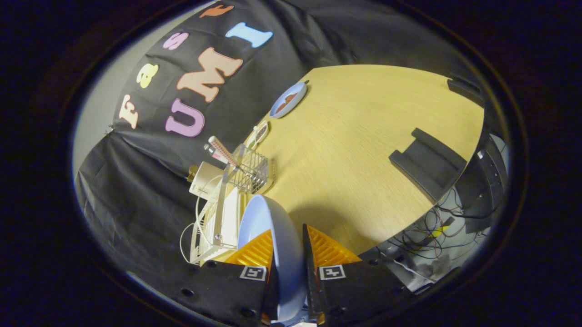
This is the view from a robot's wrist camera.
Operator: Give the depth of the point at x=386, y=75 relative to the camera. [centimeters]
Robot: 20.4
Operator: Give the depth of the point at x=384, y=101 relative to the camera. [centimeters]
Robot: 19.6
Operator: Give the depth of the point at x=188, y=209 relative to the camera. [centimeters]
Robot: 85.8
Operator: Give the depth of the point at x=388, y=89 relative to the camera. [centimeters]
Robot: 19.4
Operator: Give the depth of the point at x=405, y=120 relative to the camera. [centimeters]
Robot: 15.7
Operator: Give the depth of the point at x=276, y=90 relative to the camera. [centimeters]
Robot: 75.0
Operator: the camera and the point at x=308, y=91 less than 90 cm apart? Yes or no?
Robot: yes
